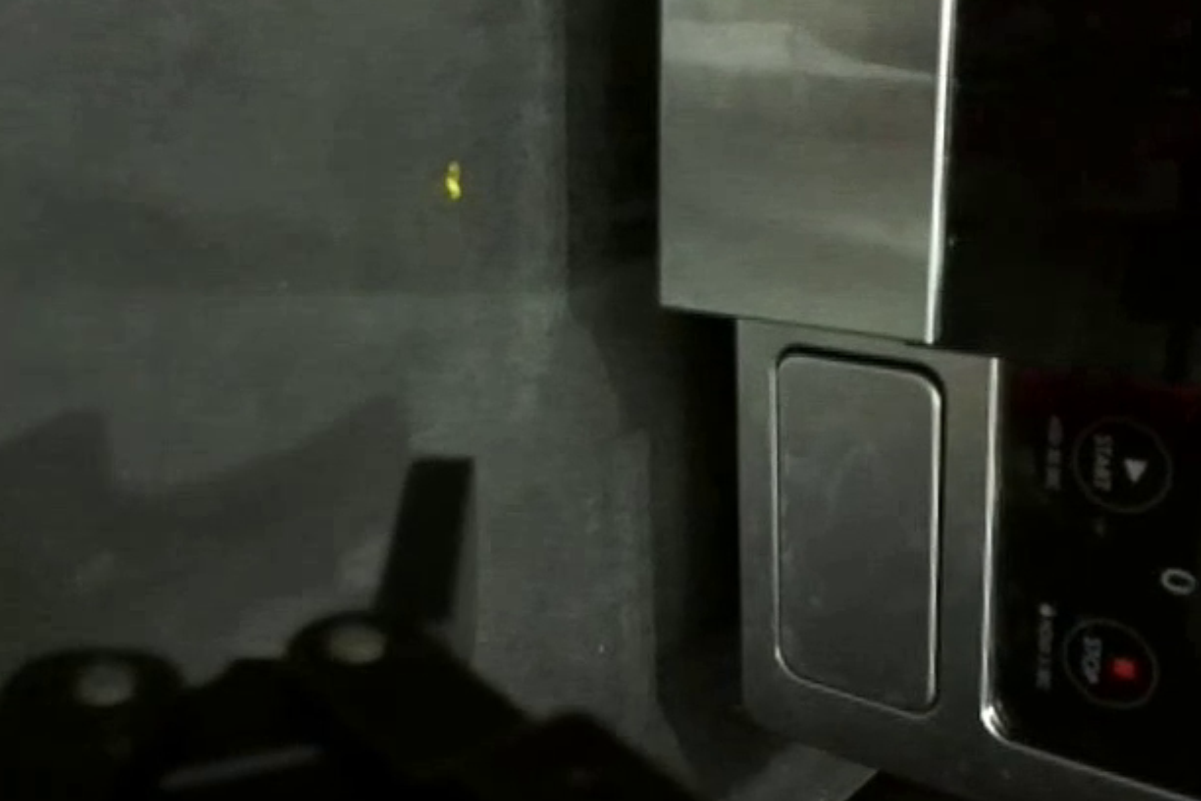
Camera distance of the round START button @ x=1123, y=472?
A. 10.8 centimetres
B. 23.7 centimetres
B
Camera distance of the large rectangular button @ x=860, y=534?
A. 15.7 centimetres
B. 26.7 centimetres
B
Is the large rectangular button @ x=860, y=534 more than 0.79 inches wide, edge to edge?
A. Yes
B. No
A
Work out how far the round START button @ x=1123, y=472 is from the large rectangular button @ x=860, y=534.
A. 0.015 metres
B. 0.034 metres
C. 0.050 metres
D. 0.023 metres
C
